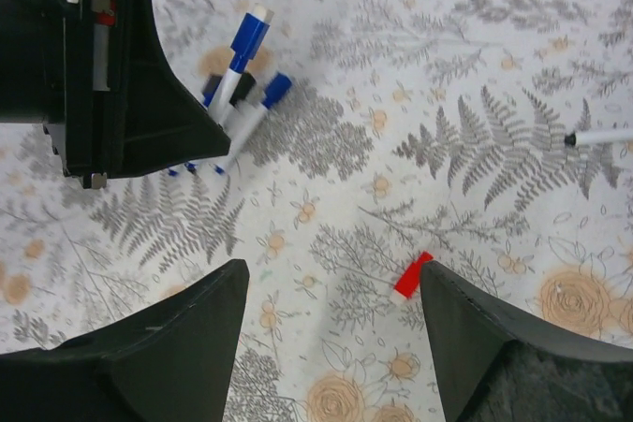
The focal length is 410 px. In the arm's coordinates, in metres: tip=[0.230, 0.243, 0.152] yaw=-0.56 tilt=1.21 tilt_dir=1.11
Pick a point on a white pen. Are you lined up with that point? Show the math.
White pen: pixel (610, 136)
Going straight down, the gripper lands at: (388, 311)
Offset right in the image: about 0.159 m
Offset up in the image: about 0.113 m
Image right, in the arm's axes = (cos(yaw), sin(yaw)) = (cos(-0.56), sin(-0.56)) = (0.847, -0.531)
Image up, in the arm's axes = (-sin(yaw), cos(yaw)) = (0.531, 0.847)
Move = offset right * image right + offset up * image up = 0.159 * (0.847, -0.531) + 0.113 * (0.531, 0.847) = (0.195, 0.011) m
Goal = tip + move = (0.230, 0.243) + (0.195, 0.011) = (0.425, 0.254) m
Length of the move = sqrt(0.195^2 + 0.011^2) = 0.195 m
Lined up (within 0.02 m)? 0.195 >= 0.02, so no
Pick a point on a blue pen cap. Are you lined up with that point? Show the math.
Blue pen cap: pixel (277, 89)
Going straight down, the gripper lands at: (388, 311)
Offset right in the image: about -0.087 m
Offset up in the image: about 0.192 m
Image right, in the arm's axes = (cos(yaw), sin(yaw)) = (cos(-0.56), sin(-0.56)) = (0.847, -0.531)
Image up, in the arm's axes = (-sin(yaw), cos(yaw)) = (0.531, 0.847)
Move = offset right * image right + offset up * image up = -0.087 * (0.847, -0.531) + 0.192 * (0.531, 0.847) = (0.028, 0.209) m
Goal = tip + move = (0.230, 0.243) + (0.028, 0.209) = (0.258, 0.452) m
Length of the move = sqrt(0.028^2 + 0.209^2) = 0.211 m
Lined up (within 0.02 m)? 0.211 >= 0.02, so no
